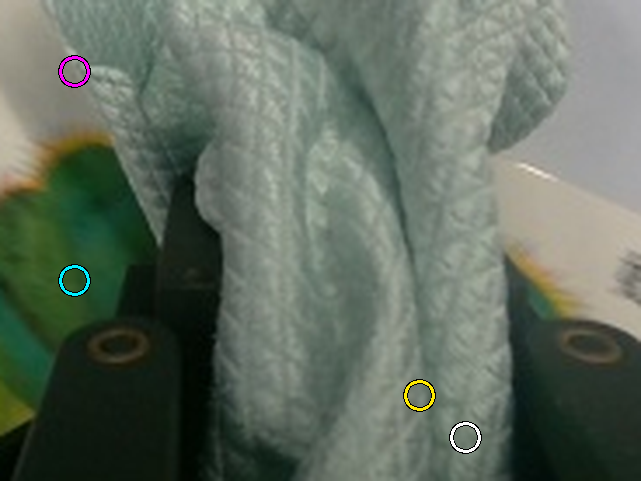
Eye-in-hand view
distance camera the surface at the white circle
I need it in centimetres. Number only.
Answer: 7.0
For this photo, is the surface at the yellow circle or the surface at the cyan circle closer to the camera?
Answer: surface at the yellow circle
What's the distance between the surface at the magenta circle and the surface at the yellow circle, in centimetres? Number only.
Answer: 6.7
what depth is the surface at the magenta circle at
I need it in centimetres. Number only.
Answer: 10.5
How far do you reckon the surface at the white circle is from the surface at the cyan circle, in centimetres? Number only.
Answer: 6.4
